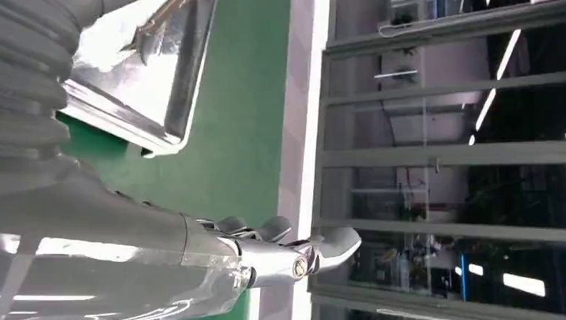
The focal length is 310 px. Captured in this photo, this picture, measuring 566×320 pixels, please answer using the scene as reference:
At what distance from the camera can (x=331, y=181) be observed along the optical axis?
2.866 metres

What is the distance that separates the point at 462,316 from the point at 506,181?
42.35 inches

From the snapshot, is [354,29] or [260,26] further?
[354,29]

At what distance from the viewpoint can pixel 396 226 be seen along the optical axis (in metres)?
2.539

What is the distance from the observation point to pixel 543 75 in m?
2.350

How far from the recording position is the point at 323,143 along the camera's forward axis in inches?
117.73

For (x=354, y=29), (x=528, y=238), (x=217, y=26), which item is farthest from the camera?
(x=354, y=29)

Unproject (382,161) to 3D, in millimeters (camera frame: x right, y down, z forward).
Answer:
(853, 9, 2683)

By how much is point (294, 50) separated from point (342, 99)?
25.77 inches

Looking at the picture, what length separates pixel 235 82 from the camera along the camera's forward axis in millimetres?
560

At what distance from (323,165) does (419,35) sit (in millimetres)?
1387

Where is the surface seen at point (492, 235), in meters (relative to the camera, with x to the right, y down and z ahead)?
(1.545, 0.560, 2.296)

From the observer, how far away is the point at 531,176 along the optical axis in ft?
7.800

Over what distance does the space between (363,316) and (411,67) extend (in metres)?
2.220

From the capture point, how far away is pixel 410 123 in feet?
9.169

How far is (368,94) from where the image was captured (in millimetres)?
2882

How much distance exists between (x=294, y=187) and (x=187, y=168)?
7.063 ft

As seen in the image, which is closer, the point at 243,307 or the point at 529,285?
the point at 243,307

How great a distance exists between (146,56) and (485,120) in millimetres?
2912

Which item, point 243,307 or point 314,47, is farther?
point 314,47

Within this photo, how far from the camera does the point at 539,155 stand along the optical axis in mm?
2291

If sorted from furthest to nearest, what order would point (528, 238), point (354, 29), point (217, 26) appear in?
point (354, 29)
point (528, 238)
point (217, 26)

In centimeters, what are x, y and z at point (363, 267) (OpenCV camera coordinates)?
(69.4, 92.4, 267.5)
